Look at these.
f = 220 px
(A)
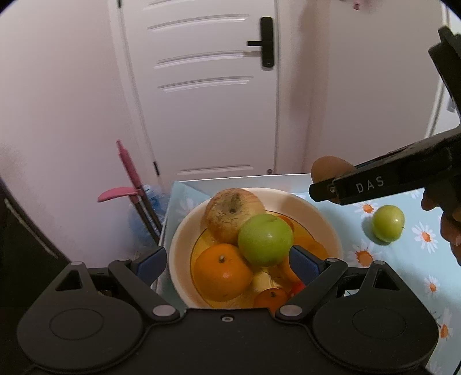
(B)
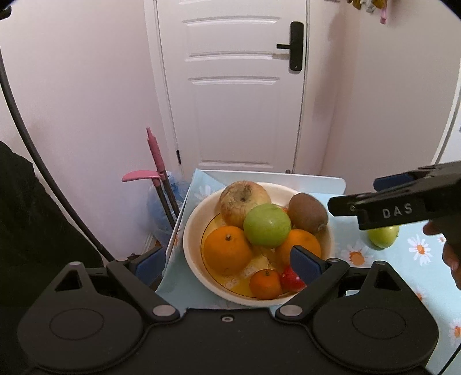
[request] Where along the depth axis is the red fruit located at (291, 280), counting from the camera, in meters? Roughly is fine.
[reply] It's 0.21 metres away.
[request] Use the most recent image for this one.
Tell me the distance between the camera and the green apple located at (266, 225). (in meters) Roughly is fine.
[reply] 0.22 metres from the camera.
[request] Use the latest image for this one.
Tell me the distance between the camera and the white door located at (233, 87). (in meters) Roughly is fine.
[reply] Its depth is about 1.03 metres.
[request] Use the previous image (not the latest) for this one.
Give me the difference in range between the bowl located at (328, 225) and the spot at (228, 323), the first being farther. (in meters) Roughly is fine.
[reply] Around 0.19 metres deeper.
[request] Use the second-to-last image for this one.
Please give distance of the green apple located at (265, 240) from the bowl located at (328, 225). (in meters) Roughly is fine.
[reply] ~0.11 metres
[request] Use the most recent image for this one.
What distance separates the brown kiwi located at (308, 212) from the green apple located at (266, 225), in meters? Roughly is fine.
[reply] Somewhere around 0.08 metres.
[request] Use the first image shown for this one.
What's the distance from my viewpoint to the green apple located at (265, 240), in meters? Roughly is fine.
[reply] The depth is 0.19 metres.
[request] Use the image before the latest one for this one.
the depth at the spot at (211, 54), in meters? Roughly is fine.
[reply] I'd say 0.87 metres.
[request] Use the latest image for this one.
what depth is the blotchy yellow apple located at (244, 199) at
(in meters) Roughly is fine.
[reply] Maybe 0.28 metres.
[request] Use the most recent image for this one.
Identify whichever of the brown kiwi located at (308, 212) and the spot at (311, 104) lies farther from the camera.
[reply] The more distant is the spot at (311, 104).
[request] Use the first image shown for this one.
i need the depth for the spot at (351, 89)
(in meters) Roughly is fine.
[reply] The spot at (351, 89) sits about 0.62 metres away.
